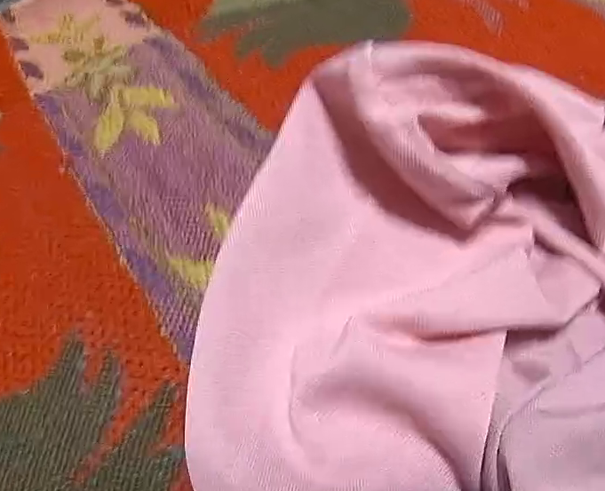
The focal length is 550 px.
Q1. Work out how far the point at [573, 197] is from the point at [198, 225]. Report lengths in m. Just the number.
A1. 0.107

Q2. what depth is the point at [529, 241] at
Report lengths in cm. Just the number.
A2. 13.5

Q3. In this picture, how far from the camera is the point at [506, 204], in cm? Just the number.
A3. 14.0

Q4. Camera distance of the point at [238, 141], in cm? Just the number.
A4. 17.8

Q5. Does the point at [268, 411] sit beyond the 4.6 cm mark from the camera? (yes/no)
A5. Yes.

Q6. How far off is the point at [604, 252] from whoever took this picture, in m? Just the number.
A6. 0.131

